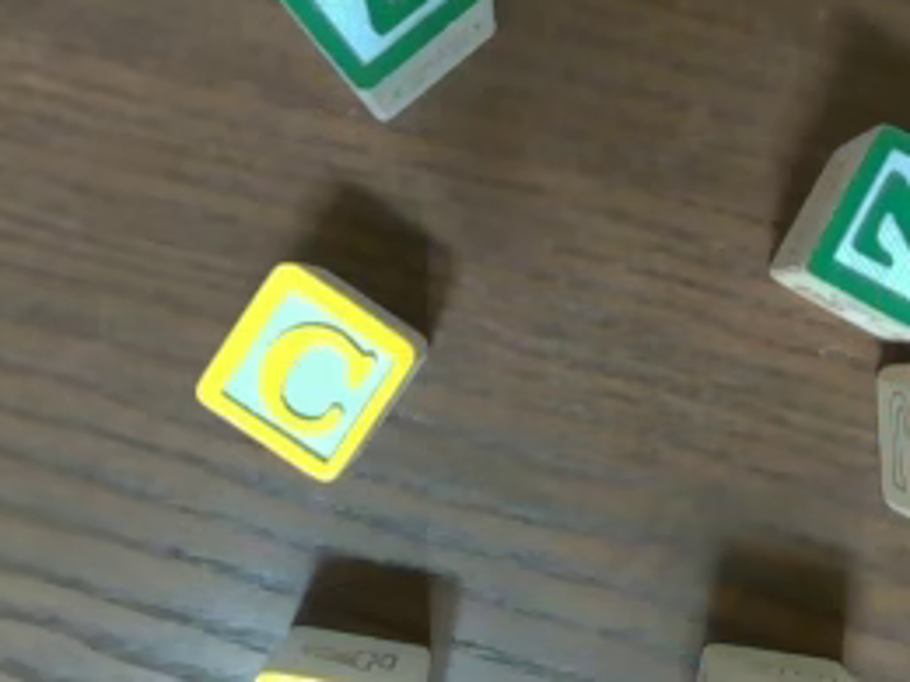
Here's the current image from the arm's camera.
If you cut the picture in two and binned the half with the yellow-faced cube at pixel (316, 361), which half, right or left, did you bin?
Options: right | left
-> left
The yellow-faced cube at pixel (316, 361) would fall on which page of a book spread, right or left, if the image is printed mirrored?
Options: left | right
-> right
